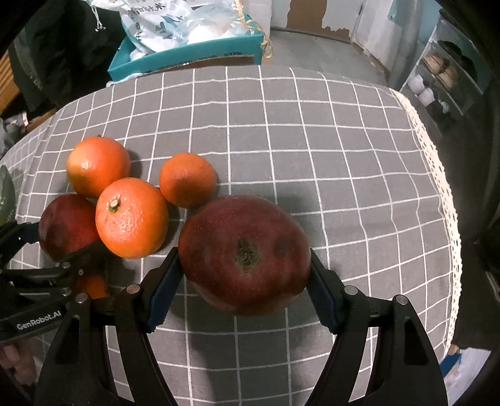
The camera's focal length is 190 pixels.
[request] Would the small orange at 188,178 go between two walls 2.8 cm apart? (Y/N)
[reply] N
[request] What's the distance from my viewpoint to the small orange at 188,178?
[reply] 13.4 cm
